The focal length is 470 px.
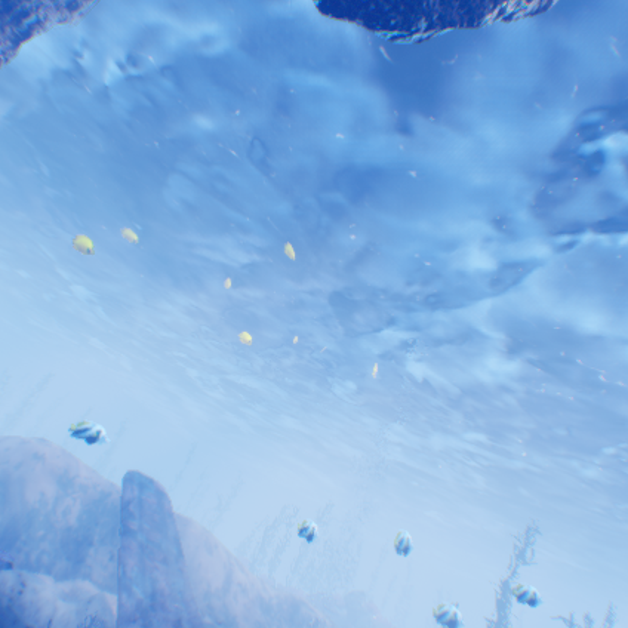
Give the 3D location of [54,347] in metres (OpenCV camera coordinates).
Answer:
(-34.77, 4.51, 61.23)

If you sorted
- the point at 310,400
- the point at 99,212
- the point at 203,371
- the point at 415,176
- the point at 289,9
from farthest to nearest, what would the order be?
the point at 203,371 → the point at 310,400 → the point at 99,212 → the point at 415,176 → the point at 289,9

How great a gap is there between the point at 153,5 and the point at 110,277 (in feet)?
64.2

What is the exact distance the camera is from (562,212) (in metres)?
11.1

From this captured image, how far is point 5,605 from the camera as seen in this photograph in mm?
8665

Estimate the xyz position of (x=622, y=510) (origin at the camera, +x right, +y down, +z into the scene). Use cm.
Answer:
(1556, 999, 2437)

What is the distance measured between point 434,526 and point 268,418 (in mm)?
24351

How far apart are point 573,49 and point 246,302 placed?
54.1 ft

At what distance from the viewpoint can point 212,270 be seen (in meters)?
21.1

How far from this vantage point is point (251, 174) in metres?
14.4

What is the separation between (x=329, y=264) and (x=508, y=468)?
57.0 ft

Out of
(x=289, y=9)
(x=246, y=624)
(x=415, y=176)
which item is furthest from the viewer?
(x=246, y=624)

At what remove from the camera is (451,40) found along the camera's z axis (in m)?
8.97

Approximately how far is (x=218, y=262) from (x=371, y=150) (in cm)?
1020

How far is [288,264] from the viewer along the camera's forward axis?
17.9 m

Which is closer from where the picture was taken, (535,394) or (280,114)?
(280,114)

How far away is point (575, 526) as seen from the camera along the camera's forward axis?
98.4ft

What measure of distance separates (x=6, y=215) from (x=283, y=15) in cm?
2364

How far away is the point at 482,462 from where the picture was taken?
2739 cm

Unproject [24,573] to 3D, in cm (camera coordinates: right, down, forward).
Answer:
(-615, 551, 943)

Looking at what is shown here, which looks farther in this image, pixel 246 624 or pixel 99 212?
pixel 99 212

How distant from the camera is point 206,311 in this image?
2577cm

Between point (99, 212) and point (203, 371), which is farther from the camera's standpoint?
point (203, 371)
